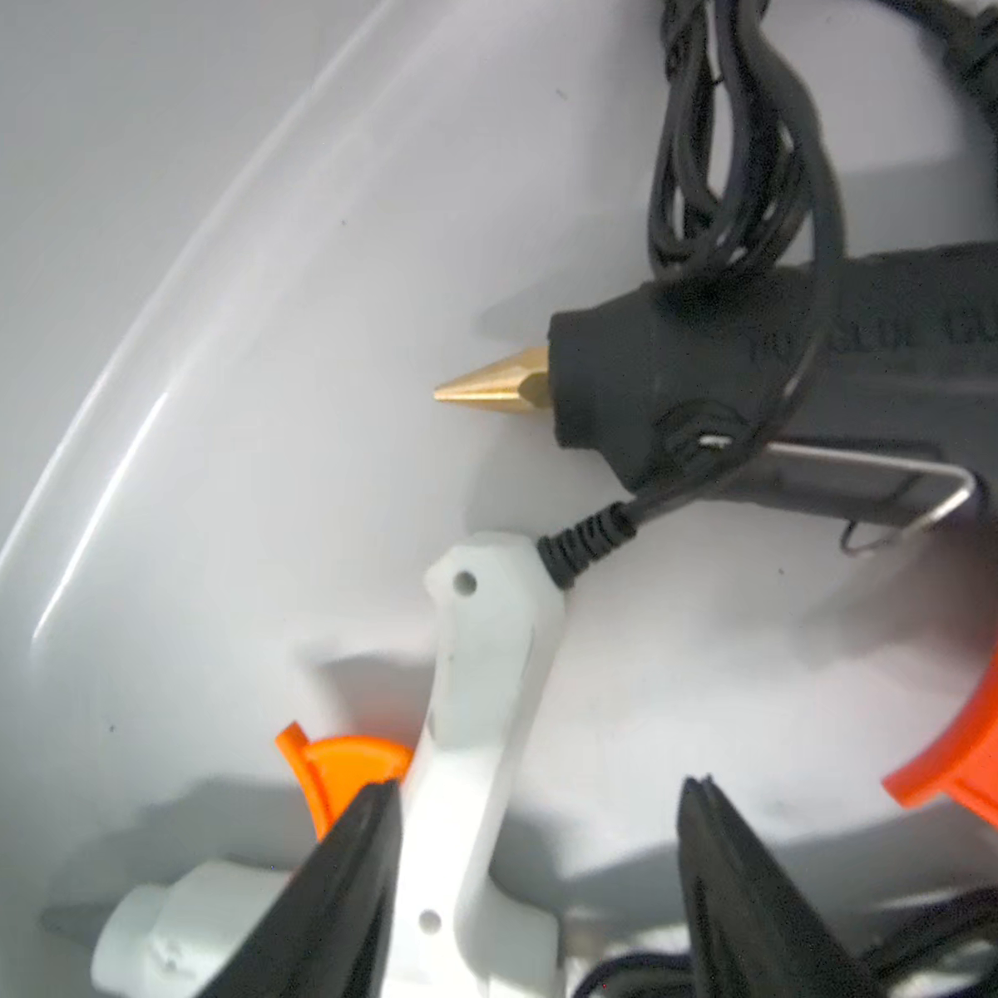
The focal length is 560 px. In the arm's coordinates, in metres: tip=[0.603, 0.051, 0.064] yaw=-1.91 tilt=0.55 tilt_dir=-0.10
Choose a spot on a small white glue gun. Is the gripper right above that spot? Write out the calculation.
Small white glue gun: at (486, 691)
Where the gripper would land: (560, 738)
Error right in the picture ≈ -0.011 m
Error up in the picture ≈ 0.016 m
Picture right, in the arm's axes = (cos(yaw), sin(yaw)) = (cos(-1.91), sin(-1.91)) = (-0.333, -0.943)
Picture up, in the arm's axes = (-sin(yaw), cos(yaw)) = (0.943, -0.333)
Move = error right × picture right + error up × picture up = -0.011 × (-0.333, -0.943) + 0.016 × (0.943, -0.333) = (0.019, 0.005) m
Goal = tip + move = (0.603, 0.051) + (0.019, 0.005) = (0.622, 0.056) m
Distance to move = √(0.019² + 0.005²) = 0.01965 m
Lined up (within 0.02 m)? 0.01965 < 0.02, so yes
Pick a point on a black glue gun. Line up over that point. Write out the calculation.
Black glue gun: at (960, 388)
Where the gripper would land: (560, 738)
Error right in the picture ≈ 0.065 m
Error up in the picture ≈ 0.065 m
Picture right, in the arm's axes = (cos(yaw), sin(yaw)) = (cos(-1.91), sin(-1.91)) = (-0.333, -0.943)
Picture up, in the arm's axes = (-sin(yaw), cos(yaw)) = (0.943, -0.333)
Move = error right × picture right + error up × picture up = 0.065 × (-0.333, -0.943) + 0.065 × (0.943, -0.333) = (0.040, -0.083) m
Goal = tip + move = (0.603, 0.051) + (0.040, -0.083) = (0.643, -0.032) m
Distance to move = √(0.040² + (-0.083)²) = 0.092 m
Lined up to begin with (within 0.02 m)? 0.092 ≥ 0.02, so no
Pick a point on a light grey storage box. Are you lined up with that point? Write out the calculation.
Light grey storage box: at (97, 346)
Where the gripper would land: (560, 738)
Error right in the picture ≈ -0.101 m
Error up in the picture ≈ 0.082 m
Picture right, in the arm's axes = (cos(yaw), sin(yaw)) = (cos(-1.91), sin(-1.91)) = (-0.333, -0.943)
Picture up, in the arm's axes = (-sin(yaw), cos(yaw)) = (0.943, -0.333)
Move = error right × picture right + error up × picture up = -0.101 × (-0.333, -0.943) + 0.082 × (0.943, -0.333) = (0.111, 0.068) m
Goal = tip + move = (0.603, 0.051) + (0.111, 0.068) = (0.714, 0.119) m
Distance to move = √(0.111² + 0.068²) = 0.130 m
Lined up (within 0.02 m)? 0.130 ≥ 0.02, so no
